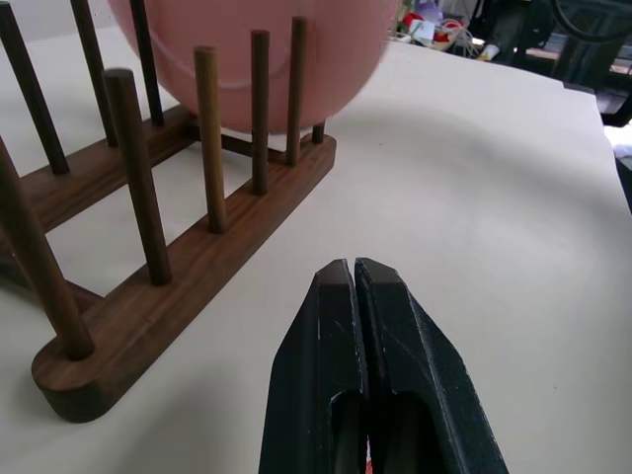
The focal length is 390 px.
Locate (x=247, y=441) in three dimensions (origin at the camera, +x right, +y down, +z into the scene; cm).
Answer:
(-2.2, 6.7, 12.6)

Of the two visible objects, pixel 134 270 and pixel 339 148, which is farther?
pixel 339 148

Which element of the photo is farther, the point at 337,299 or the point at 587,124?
the point at 587,124

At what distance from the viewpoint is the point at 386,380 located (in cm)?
6.1

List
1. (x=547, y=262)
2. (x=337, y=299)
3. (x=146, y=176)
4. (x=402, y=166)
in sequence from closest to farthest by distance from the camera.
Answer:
(x=337, y=299) < (x=146, y=176) < (x=547, y=262) < (x=402, y=166)

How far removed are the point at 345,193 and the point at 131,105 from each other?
15.8 centimetres

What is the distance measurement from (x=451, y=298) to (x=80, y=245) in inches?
7.26

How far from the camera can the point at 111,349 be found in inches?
5.13

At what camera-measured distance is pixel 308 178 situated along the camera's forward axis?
0.242 metres

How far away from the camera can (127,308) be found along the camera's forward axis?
14.4 centimetres

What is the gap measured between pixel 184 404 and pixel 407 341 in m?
0.100

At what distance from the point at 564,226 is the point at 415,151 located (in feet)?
0.389

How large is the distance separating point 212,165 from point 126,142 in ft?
0.148

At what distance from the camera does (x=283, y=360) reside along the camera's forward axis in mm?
67

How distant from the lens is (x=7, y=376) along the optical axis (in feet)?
0.445

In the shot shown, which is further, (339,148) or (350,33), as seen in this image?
(339,148)

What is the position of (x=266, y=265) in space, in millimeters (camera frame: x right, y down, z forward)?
(-25, 13, 194)

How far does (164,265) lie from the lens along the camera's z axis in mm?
150

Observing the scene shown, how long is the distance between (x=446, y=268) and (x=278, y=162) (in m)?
0.115

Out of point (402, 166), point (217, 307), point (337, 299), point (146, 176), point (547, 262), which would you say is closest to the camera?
point (337, 299)

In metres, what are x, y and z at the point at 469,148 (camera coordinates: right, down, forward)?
(0.128, -0.075, 0.323)

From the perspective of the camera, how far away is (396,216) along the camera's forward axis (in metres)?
0.237

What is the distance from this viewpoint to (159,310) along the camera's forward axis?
145mm
